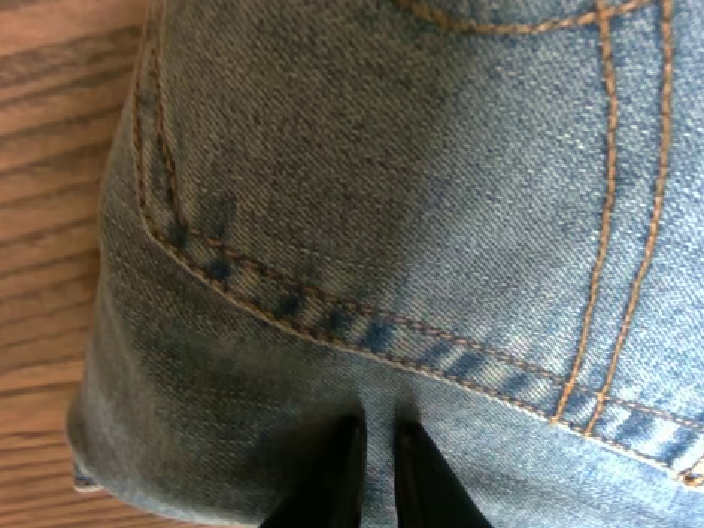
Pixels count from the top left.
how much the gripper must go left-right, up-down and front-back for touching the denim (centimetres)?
1.9cm right / 4.2cm up / 1.7cm forward
